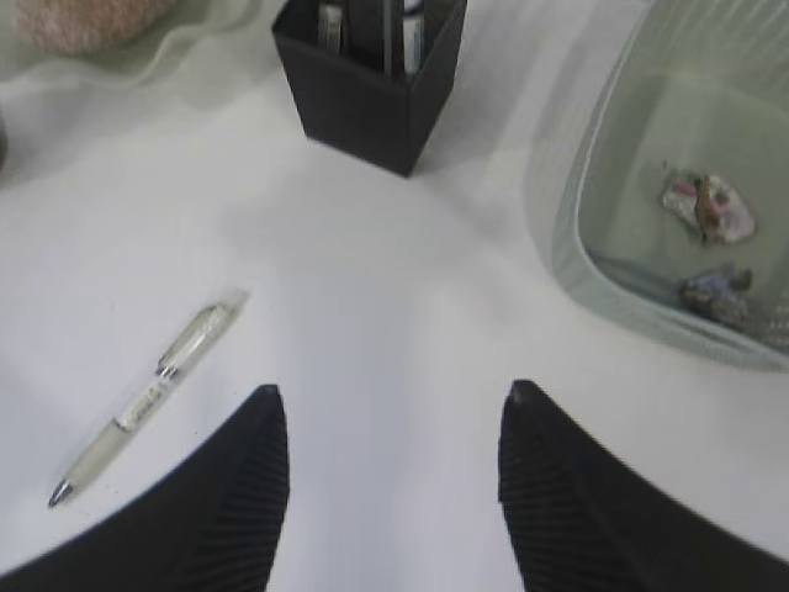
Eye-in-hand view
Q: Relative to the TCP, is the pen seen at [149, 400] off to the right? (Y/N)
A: N.
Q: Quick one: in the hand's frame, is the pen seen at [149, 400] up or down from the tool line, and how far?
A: Down: 12.7 cm.
